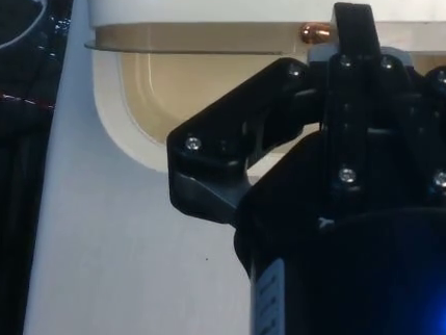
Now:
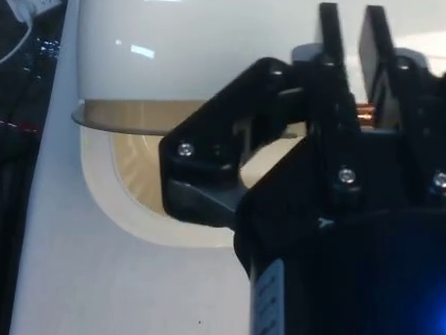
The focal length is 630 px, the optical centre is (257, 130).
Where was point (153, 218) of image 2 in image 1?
[160, 149]
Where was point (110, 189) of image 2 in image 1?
[121, 123]
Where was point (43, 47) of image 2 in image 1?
[57, 26]
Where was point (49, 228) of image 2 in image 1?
[66, 173]
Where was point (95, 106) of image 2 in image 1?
[105, 32]
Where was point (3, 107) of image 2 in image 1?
[20, 85]
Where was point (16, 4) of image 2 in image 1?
out of view
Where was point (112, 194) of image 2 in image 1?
[123, 126]
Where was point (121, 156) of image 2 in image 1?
[130, 95]
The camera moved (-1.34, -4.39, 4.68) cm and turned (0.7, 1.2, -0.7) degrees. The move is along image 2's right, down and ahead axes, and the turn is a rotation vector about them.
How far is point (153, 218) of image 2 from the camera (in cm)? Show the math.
Match in image 1: (160, 149)
Lens distortion: small
Corrected for the turn = (160, 149) rotated by (-0.7, -1.2, 0.7) degrees = (146, 156)
Shift in y = 156 - 218 = -62 px
Pixels from centre = 156 - 130 = 26 px
Depth = (focal length · move down - pixels from centre · move ahead) / shift = (630 · (-4.39) - 26 · 4.68) / (-62) = (-2765.7 - 121.68) / (-62) = -2887.38 / (-62) = 46.6 cm
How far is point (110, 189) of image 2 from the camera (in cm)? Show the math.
Match in image 1: (121, 123)
Lens distortion: small
Corrected for the turn = (121, 123) rotated by (-0.7, -1.2, 0.7) degrees = (107, 129)
Shift in y = 129 - 189 = -60 px
Pixels from centre = 129 - 130 = -1 px
Depth = (focal length · move down - pixels from centre · move ahead) / shift = (630 · (-4.39) - (-1) · 4.68) / (-60) = (-2765.7 - (-4.68)) / (-60) = -2761.02 / (-60) = 46.0 cm
